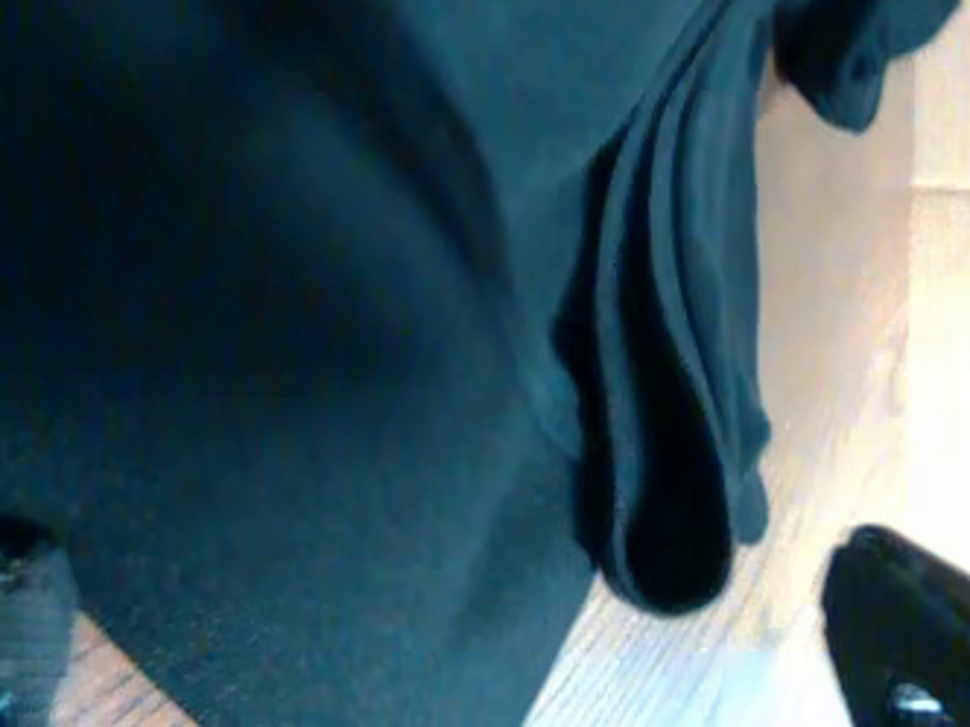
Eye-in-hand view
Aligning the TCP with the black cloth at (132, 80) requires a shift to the left.
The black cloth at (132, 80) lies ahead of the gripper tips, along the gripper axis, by 2.6 centimetres.
